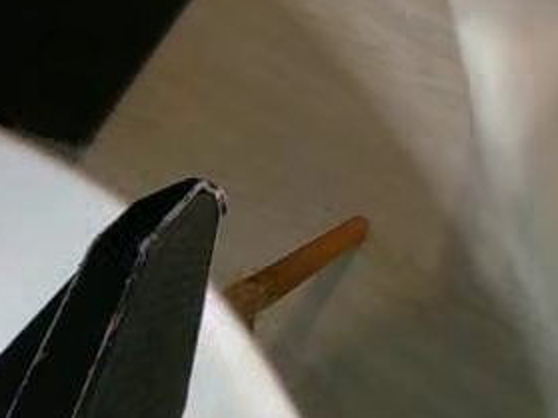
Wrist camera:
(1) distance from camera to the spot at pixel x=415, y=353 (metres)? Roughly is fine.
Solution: 0.82 m
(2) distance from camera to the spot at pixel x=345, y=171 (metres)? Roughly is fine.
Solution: 0.82 m
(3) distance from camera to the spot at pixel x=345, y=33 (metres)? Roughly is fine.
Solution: 0.84 m
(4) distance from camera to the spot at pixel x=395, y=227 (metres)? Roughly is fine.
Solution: 0.81 m
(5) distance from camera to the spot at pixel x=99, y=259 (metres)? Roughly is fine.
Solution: 0.09 m
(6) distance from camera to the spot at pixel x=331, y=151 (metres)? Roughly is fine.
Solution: 0.83 m
